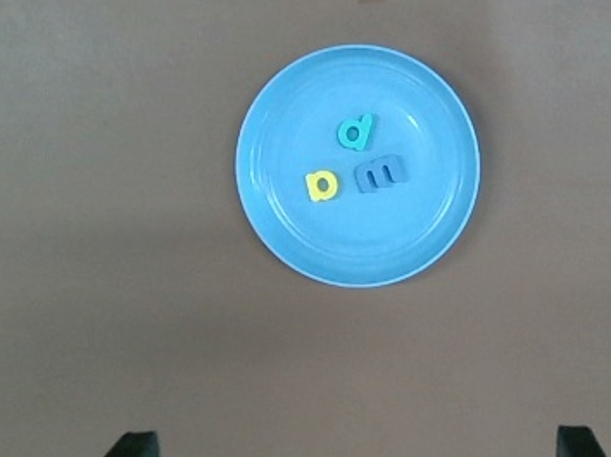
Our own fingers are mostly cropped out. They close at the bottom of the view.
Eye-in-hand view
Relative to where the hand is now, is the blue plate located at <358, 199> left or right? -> Left.
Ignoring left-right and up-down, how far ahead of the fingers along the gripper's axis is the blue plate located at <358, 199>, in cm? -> 40.3 cm.
